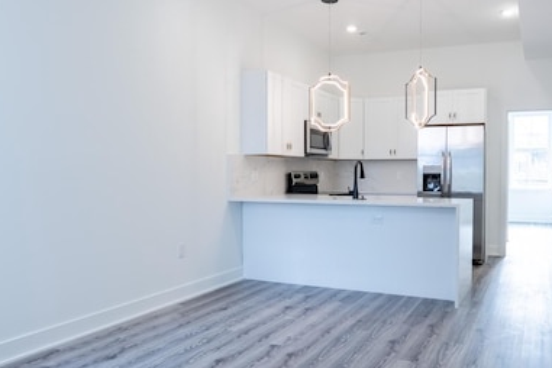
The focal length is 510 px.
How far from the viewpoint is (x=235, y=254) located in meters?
5.47

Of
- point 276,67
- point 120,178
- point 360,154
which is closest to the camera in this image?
point 120,178

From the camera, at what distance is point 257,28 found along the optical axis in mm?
5849

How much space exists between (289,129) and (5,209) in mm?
3233

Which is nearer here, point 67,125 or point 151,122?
point 67,125

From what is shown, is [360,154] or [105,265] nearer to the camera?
[105,265]

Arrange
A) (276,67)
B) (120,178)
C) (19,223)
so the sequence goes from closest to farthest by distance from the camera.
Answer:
(19,223) < (120,178) < (276,67)

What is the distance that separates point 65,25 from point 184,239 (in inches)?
79.7

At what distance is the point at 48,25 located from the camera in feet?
11.8

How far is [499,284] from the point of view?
5028 millimetres

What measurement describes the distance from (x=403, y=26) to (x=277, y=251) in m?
3.14

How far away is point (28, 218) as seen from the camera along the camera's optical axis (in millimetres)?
3484

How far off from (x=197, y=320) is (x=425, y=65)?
506 centimetres

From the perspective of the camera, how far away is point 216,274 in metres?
5.19

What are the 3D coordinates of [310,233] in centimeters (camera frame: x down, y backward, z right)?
(51, -516, 36)

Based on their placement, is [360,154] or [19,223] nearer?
[19,223]

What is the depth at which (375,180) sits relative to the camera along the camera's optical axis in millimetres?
7628

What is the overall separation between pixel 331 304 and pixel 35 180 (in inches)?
97.2

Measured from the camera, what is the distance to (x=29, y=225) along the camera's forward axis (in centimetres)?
349

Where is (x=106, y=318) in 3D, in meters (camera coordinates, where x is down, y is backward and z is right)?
(1.01, -4.02, -1.26)

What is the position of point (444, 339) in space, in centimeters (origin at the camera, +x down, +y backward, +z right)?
(108, -341, 117)

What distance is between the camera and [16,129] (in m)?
3.41

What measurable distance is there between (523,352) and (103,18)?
376cm
